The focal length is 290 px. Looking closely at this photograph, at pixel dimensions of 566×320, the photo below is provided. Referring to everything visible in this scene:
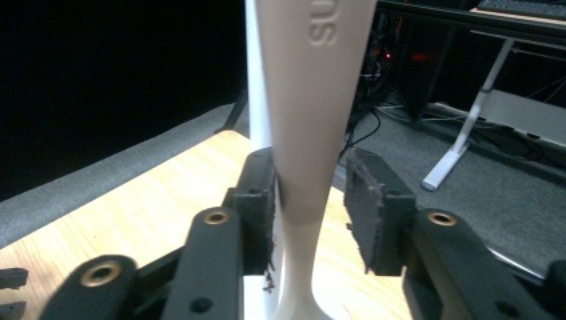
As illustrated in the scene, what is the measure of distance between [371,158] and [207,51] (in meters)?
1.549

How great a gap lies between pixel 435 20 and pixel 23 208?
167.9 centimetres

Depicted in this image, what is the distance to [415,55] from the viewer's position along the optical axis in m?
1.709

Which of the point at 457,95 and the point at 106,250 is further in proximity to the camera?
the point at 457,95

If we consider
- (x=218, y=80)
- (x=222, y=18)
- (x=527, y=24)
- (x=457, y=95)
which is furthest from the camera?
(x=457, y=95)

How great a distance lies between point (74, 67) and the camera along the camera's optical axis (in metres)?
1.098

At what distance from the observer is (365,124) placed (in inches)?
72.02

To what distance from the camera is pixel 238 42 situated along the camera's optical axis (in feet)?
5.198

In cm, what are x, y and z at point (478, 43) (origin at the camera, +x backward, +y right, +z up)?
(-163.8, 111.6, 66.3)

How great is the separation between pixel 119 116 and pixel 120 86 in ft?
0.481

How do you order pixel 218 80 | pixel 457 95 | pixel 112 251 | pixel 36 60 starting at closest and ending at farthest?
pixel 112 251 → pixel 36 60 → pixel 218 80 → pixel 457 95

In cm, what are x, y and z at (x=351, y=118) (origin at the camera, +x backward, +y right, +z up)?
(-181.5, 43.3, 26.1)

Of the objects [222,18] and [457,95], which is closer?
[222,18]

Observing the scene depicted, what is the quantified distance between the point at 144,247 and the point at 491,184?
1.550m

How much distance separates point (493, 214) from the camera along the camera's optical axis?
1244mm

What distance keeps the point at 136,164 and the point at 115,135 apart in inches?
6.55

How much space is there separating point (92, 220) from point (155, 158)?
3.399ft

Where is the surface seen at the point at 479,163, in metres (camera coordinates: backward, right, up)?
(-1.515, 1.038, -0.019)

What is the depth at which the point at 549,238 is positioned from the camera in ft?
3.769

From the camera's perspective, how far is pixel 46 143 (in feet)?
3.804

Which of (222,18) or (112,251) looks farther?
(222,18)

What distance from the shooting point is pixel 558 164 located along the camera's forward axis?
1.509 meters

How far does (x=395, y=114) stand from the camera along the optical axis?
1.916m
